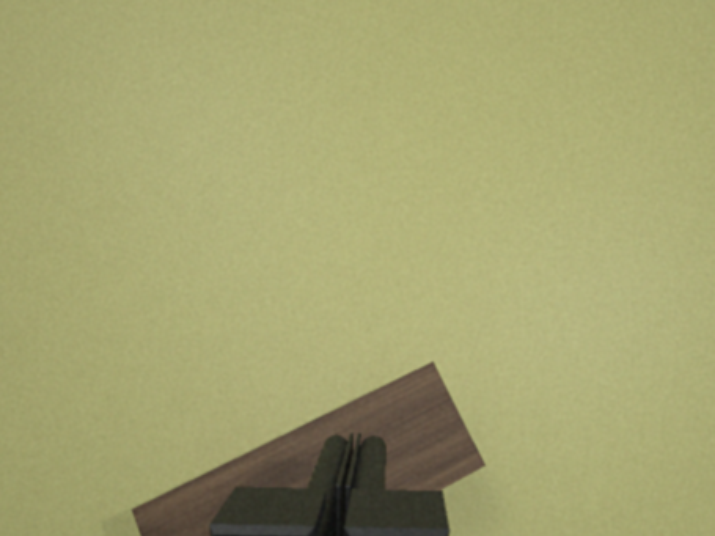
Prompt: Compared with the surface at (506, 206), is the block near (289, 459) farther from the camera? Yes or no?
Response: no

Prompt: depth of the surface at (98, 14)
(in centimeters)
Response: 21.9 centimeters

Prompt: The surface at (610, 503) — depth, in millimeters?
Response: 151 millimeters

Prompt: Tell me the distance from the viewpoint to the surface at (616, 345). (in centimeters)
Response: 17.0 centimeters

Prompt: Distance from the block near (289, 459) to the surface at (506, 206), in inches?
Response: 5.1 inches

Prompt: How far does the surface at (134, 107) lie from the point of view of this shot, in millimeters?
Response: 205 millimeters

